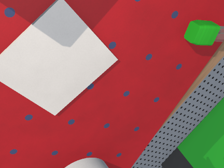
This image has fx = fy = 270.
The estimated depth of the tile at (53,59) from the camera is 185 millimeters.
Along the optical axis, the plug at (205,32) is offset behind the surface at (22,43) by 48 millimeters.
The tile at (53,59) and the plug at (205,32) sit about 122 millimeters from each other.
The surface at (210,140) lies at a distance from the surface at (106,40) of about 1851 millimeters.
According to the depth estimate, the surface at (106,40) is 198 millimeters from the camera.
